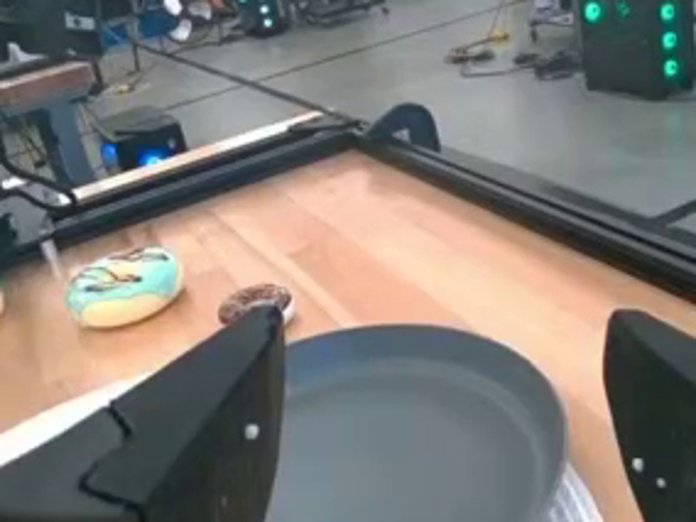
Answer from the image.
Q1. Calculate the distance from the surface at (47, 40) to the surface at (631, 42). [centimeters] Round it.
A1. Around 286 centimeters, point to point.

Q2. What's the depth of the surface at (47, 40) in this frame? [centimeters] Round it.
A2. Depth: 58 centimeters.

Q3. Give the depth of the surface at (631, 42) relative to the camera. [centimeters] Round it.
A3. Roughly 302 centimeters from the viewpoint.

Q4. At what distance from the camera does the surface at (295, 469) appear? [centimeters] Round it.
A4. Looks like 37 centimeters.

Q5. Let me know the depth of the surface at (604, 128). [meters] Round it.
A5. I'd say 2.86 meters.

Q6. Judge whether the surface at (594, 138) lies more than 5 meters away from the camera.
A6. Nope

